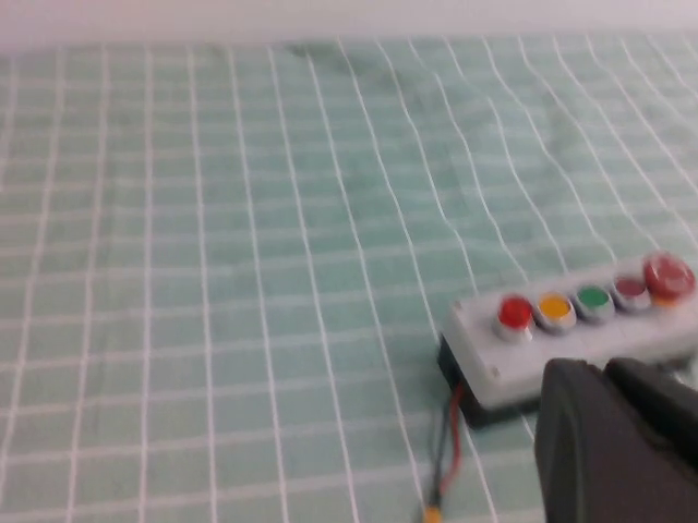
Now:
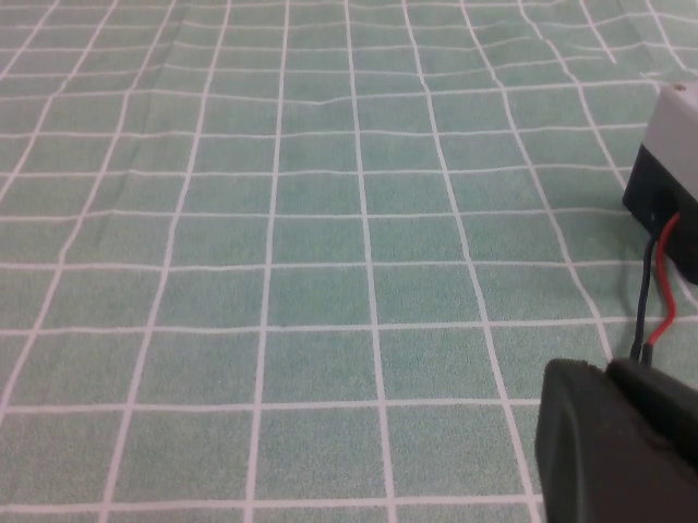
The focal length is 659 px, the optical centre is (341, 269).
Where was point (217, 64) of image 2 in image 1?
[152, 232]
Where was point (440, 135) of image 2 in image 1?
[319, 301]
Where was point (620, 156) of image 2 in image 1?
[436, 313]
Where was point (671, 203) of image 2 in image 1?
[457, 376]
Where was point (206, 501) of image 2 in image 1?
out of view
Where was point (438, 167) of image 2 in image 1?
[319, 331]
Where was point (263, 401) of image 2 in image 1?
out of view
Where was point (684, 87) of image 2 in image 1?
[461, 307]
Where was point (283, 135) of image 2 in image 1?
[208, 307]
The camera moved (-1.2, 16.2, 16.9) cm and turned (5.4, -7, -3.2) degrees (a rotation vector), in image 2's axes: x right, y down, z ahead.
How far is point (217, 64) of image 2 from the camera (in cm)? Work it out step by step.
Same point in image 1: (152, 232)
Lens distortion: small
Without the rotation = (152, 232) rotated by (-5.4, 7, 3.2) degrees = (237, 286)
Shift in y = 286 - 64 = 222 px
Pixels from centre = 286 - 269 = 17 px
Depth = (focal length × move down - pixels from centre × move ahead) / shift = (659 × 16.2 - 17 × 16.9) / 222 = (10675.8 - 287.3) / 222 = 10388.5 / 222 = 46.8 cm
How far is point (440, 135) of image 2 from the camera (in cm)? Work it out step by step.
Same point in image 1: (319, 301)
Lens distortion: small
Without the rotation = (319, 301) rotated by (-5.4, 7, 3.2) degrees = (396, 365)
Shift in y = 365 - 135 = 230 px
Pixels from centre = 365 - 269 = 96 px
Depth = (focal length × move down - pixels from centre × move ahead) / shift = (659 × 16.2 - 96 × 16.9) / 230 = (10675.8 - 1622.4) / 230 = 9053.4 / 230 = 39.4 cm
